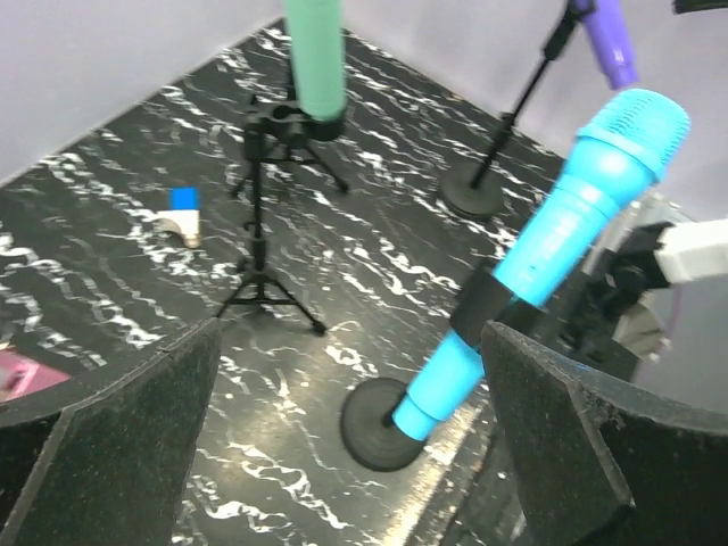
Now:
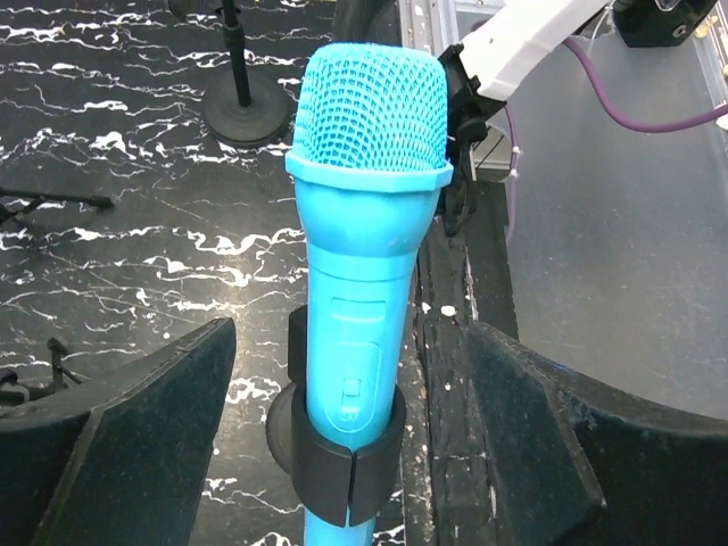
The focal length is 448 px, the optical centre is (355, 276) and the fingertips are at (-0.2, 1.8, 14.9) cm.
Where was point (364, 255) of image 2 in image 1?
[594, 185]
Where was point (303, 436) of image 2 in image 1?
[481, 279]
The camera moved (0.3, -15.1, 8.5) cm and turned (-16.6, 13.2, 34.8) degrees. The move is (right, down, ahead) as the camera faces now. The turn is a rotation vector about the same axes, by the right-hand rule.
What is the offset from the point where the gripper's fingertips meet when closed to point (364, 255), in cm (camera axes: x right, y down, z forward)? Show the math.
Match in image 1: (594, 185)
Lens distortion: small
With the camera's turn undone = (594, 185) rotated by (16.6, -13.2, -34.8) degrees = (366, -46)
Shift in y = -46 - 255 = -301 px
Pixels from centre = -46 - 276 = -322 px
Depth = (focal length * move down - pixels from centre * move ahead) / shift = (448 * (-15.1) - (-322) * 8.5) / (-301) = (-6764.8 - (-2737)) / (-301) = -4027.8 / (-301) = 13.4 cm
Right of the camera = (x - centre x) * depth / focal length = (364 - 355) * 13.4 / 448 = 0.3 cm
Down from the camera = (y - centre y) * depth / focal length = (255 - 276) * 13.4 / 448 = -0.6 cm
Offset = (right, down, depth) - fingertips = (0.3, -0.6, 13.4) - (-0.2, 1.8, 14.9) = (0.5, -2.4, -1.5) cm
Between the fingers? no
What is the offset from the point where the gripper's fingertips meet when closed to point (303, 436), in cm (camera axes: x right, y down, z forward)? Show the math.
Match in image 1: (481, 279)
Lens distortion: small
With the camera's turn undone = (481, 279) rotated by (16.6, -13.2, -34.8) degrees = (324, 110)
Shift in y = 110 - 436 = -326 px
Pixels from centre = 110 - 276 = -166 px
Depth = (focal length * move down - pixels from centre * move ahead) / shift = (448 * (-15.1) - (-166) * 8.5) / (-326) = (-6764.8 - (-1411)) / (-326) = -5353.8 / (-326) = 16.4 cm
Right of the camera = (x - centre x) * depth / focal length = (303 - 355) * 16.4 / 448 = -1.9 cm
Down from the camera = (y - centre y) * depth / focal length = (436 - 276) * 16.4 / 448 = 5.9 cm
Offset = (right, down, depth) - fingertips = (-1.9, 5.9, 16.4) - (-0.2, 1.8, 14.9) = (-1.7, 4.1, 1.5) cm
Between the fingers? no
